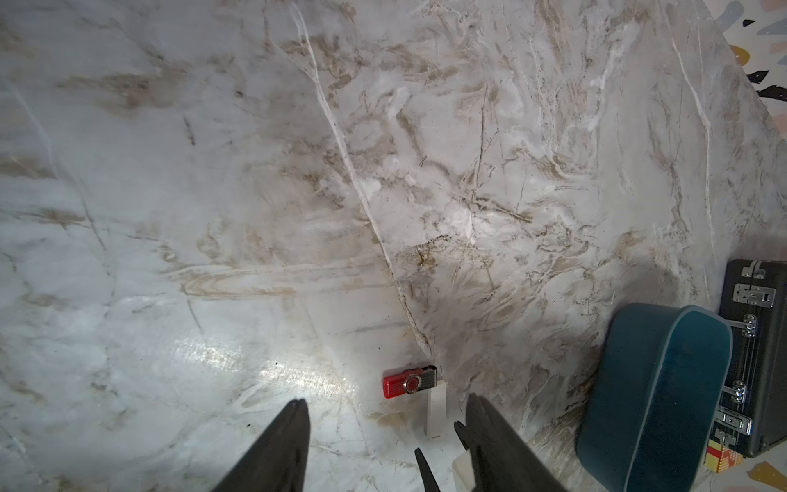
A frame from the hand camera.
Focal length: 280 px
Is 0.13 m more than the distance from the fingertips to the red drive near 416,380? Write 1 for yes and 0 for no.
0
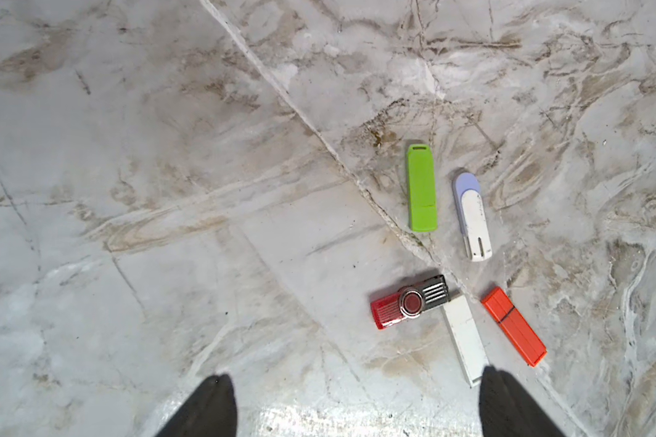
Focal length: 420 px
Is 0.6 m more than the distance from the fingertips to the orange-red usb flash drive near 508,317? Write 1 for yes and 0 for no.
1
